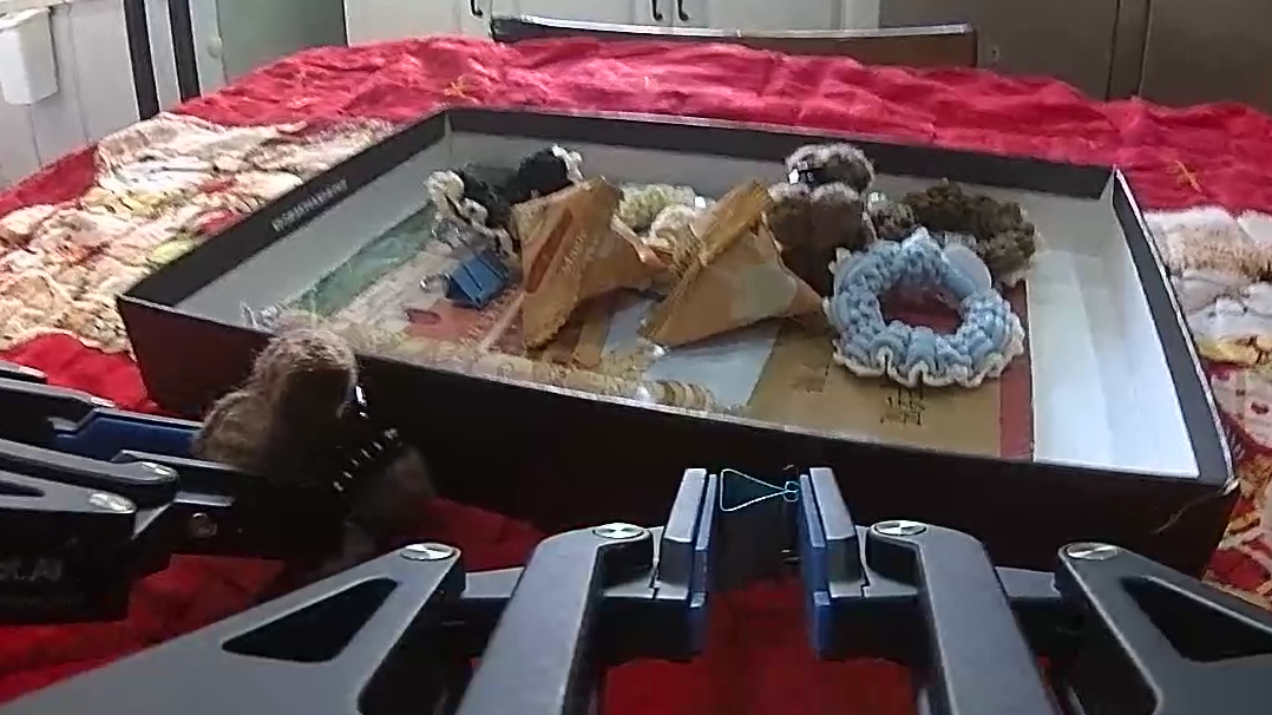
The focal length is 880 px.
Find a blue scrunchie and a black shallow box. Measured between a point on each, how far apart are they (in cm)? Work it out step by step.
Blue scrunchie: pixel (919, 356), depth ≈ 25.8 cm
Black shallow box: pixel (1096, 437), depth ≈ 23.7 cm
Offset across the image ≈ 5.4 cm
Depth offset = 25.8 - 23.7 = 2.1 cm
Straight-line distance = √(offset across the image² + depth offset²) = √(5.4² + 2.1²) = 5.8 cm
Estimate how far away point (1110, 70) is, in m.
1.332
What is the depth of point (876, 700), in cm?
16.4
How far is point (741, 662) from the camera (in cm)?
17.3
